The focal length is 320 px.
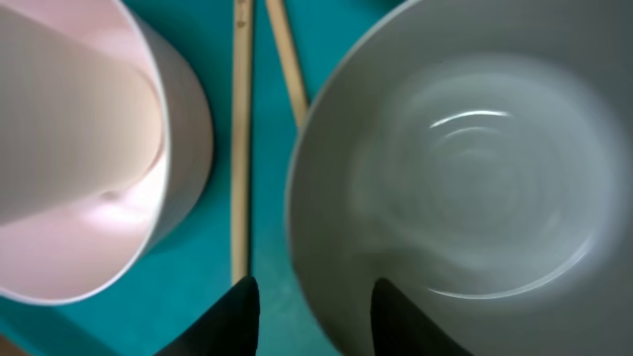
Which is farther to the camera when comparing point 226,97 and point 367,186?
point 226,97

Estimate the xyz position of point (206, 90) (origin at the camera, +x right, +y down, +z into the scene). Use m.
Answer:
(-0.047, -0.038, 0.141)

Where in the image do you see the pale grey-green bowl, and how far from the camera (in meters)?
(475,188), 0.119 meters

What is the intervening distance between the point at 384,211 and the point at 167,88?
3.28 inches

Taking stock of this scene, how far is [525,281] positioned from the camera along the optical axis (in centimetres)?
11.9

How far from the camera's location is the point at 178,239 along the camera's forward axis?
15.5 cm

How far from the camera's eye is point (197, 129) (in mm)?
124

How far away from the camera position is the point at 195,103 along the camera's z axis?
0.126m

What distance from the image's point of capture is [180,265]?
0.512 ft

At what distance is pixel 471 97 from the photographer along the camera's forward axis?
11.2 cm

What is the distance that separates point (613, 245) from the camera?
0.108 m

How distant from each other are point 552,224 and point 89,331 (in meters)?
0.226

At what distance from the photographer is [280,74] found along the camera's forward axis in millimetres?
134

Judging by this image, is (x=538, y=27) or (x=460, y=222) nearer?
(x=538, y=27)

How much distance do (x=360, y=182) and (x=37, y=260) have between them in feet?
0.429

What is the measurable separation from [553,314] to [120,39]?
0.641 ft

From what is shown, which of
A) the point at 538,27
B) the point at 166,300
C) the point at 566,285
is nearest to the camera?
the point at 538,27

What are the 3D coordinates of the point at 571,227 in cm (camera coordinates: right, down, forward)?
(9.2, 1.8, 11.4)
